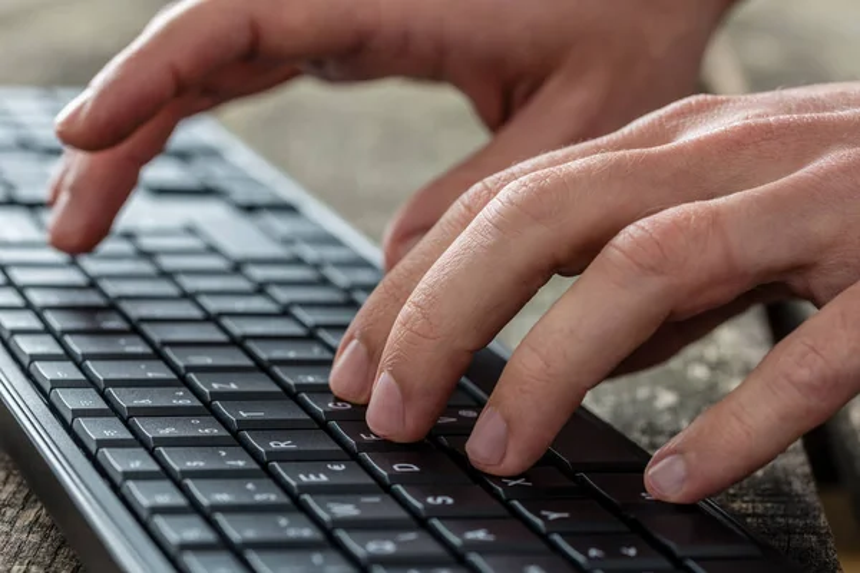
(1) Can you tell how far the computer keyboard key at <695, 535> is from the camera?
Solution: About 35.9 cm
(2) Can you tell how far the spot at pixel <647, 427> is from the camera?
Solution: About 46.9 cm
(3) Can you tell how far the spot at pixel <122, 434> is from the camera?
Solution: About 37.5 cm
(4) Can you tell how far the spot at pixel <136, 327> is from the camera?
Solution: About 44.3 cm
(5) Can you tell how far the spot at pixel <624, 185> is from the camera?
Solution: About 40.1 cm
